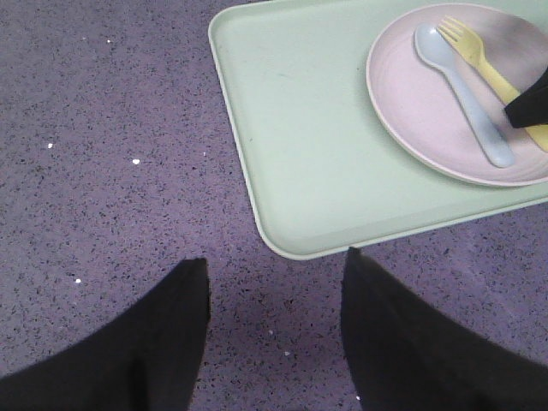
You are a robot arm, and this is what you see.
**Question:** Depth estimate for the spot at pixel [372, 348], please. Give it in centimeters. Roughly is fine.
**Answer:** 9 centimeters

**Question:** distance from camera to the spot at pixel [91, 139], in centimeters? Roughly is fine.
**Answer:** 36 centimeters

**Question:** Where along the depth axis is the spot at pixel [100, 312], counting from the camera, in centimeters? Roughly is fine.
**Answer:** 30 centimeters

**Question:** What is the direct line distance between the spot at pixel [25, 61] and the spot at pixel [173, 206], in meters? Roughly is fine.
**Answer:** 0.21 meters

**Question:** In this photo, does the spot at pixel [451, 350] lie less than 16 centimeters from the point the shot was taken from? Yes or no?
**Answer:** Yes

